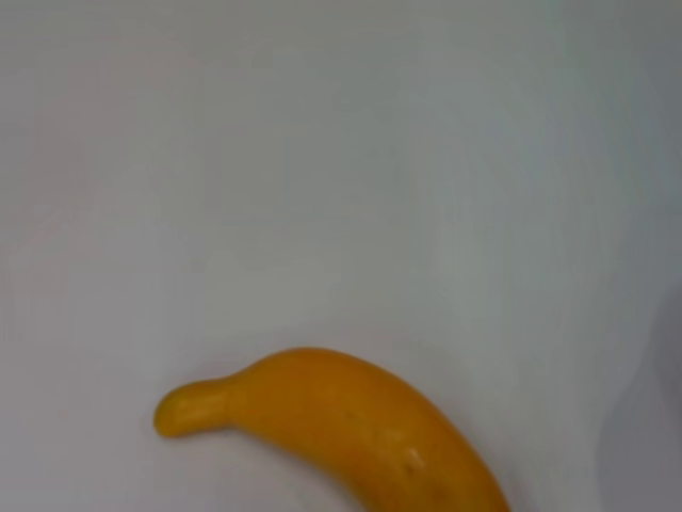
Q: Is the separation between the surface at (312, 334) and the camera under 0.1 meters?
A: nope
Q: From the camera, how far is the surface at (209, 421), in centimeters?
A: I'd say 20.5 centimeters.
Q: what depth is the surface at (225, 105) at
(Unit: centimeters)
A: 26.5 centimeters from the camera.
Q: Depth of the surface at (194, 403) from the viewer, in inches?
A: Around 8.1 inches.
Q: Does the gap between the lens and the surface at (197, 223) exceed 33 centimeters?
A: nope
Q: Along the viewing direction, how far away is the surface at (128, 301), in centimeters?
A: I'd say 23.1 centimeters.
